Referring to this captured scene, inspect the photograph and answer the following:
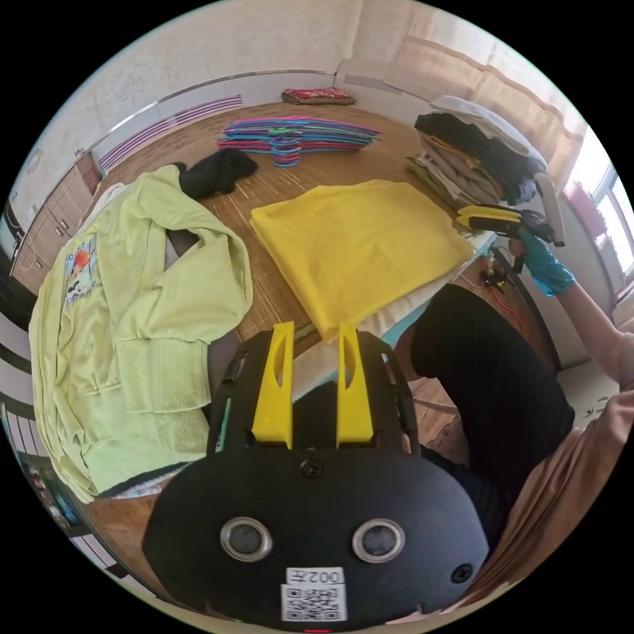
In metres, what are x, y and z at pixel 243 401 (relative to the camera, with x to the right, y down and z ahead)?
(-0.033, 0.033, 0.070)

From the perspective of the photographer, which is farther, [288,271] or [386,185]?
[386,185]

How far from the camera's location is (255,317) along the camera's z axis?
0.723 ft

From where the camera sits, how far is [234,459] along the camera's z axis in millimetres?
46

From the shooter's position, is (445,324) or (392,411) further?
(445,324)

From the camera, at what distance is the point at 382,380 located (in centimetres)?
8.0

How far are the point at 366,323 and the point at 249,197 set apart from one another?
0.329m

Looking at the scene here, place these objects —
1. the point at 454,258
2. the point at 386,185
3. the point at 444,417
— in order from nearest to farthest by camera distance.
the point at 454,258 → the point at 386,185 → the point at 444,417

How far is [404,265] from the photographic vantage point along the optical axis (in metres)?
0.238

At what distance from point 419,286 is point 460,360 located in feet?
0.503

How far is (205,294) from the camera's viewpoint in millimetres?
167

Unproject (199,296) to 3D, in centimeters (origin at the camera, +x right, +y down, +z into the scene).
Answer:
(-12.1, -2.5, 16.3)

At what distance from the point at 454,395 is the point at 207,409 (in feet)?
1.225

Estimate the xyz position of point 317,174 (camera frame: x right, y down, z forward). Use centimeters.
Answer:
(-0.9, -34.5, 35.9)

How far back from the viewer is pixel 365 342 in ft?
0.333

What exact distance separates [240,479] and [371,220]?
13.03 inches

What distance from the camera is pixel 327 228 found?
0.841 ft

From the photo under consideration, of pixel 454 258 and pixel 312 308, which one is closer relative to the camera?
pixel 312 308

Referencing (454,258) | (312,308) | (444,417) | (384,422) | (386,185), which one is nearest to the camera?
(384,422)

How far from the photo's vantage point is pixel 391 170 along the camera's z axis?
0.423m

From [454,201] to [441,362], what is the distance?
0.435m

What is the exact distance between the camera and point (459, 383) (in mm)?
256

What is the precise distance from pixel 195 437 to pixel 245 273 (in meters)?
0.197
